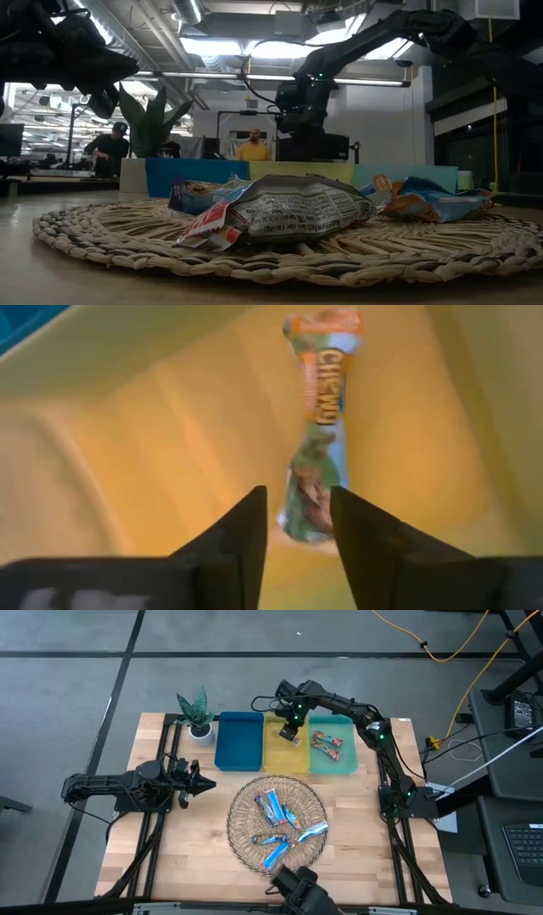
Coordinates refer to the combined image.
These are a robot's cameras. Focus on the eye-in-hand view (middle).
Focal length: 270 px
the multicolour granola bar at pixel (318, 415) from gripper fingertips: 0.05 m
